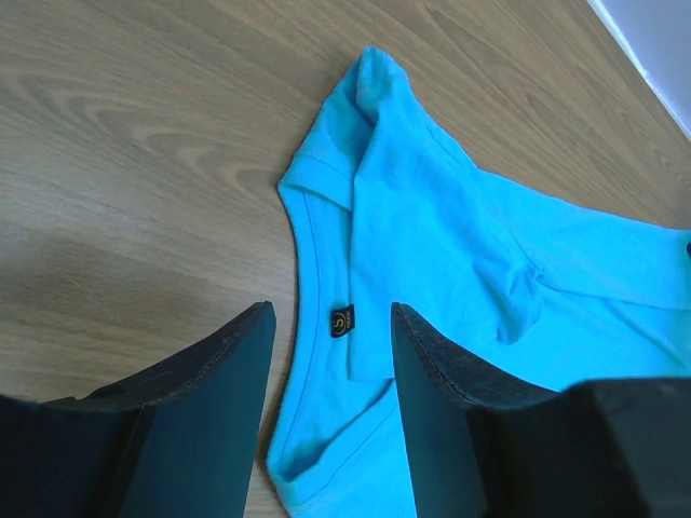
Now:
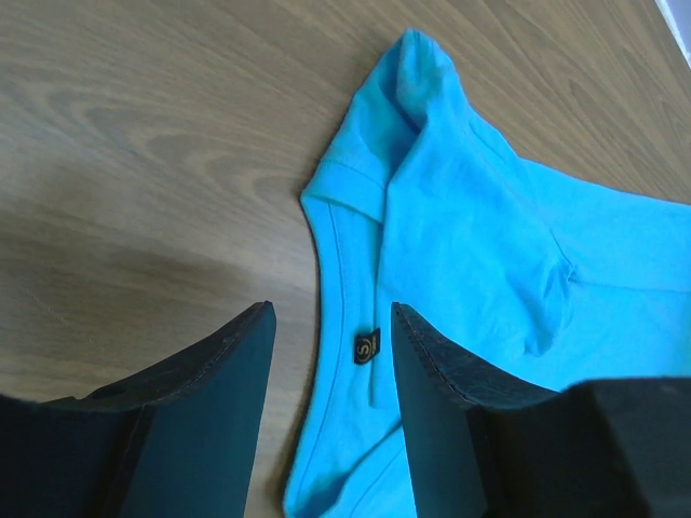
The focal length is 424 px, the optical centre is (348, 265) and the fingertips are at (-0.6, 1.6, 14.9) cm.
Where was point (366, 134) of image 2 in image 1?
[334, 134]
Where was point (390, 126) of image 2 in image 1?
[354, 128]
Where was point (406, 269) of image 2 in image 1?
[376, 253]
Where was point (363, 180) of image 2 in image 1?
[332, 172]
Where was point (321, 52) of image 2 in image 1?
[293, 67]
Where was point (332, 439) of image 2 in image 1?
[312, 407]
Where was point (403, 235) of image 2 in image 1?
[371, 222]
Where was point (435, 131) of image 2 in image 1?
[388, 125]
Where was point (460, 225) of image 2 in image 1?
[424, 214]
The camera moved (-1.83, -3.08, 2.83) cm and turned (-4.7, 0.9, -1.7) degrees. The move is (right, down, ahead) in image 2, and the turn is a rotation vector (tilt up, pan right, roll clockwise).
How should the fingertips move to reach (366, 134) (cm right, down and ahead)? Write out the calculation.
Match in image 1: (334, 134)
Lens distortion: small
Without the rotation = (334, 134) rotated by (4.7, -0.9, 1.7) degrees = (331, 94)
Parallax in y = 94 - 134 = -40 px
Pixels from centre = 94 - 265 = -171 px
Depth = (focal length · move down - pixels from centre · move ahead) / parallax = (424 · (-3.08) - (-171) · 2.83) / (-40) = (-1305.92 - (-483.93)) / (-40) = -821.99 / (-40) = 20.5 cm
Right of the camera = (x - centre x) · depth / focal length = (366 - 348) · 20.5 / 424 = 0.9 cm
Down from the camera = (y - centre y) · depth / focal length = (134 - 265) · 20.5 / 424 = -6.3 cm
Offset = (right, down, depth) - fingertips = (0.9, -6.3, 20.5) - (-0.6, 1.6, 14.9) = (1.5, -7.9, 5.6) cm
Between the fingers? no
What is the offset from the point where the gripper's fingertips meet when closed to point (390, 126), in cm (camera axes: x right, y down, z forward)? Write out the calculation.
Match in image 1: (354, 128)
Lens distortion: small
Without the rotation = (354, 128) rotated by (4.7, -0.9, 1.7) degrees = (352, 89)
Parallax in x = 352 - 390 = -38 px
Pixels from centre = 352 - 348 = 4 px
Depth = (focal length · move right - pixels from centre · move ahead) / parallax = (424 · (-1.83) - 4 · 2.83) / (-38) = (-775.92 - 11.32) / (-38) = -787.24 / (-38) = 20.7 cm
Right of the camera = (x - centre x) · depth / focal length = (390 - 348) · 20.7 / 424 = 2.1 cm
Down from the camera = (y - centre y) · depth / focal length = (126 - 265) · 20.7 / 424 = -6.8 cm
Offset = (right, down, depth) - fingertips = (2.1, -6.8, 20.7) - (-0.6, 1.6, 14.9) = (2.7, -8.4, 5.8) cm
Between the fingers? no
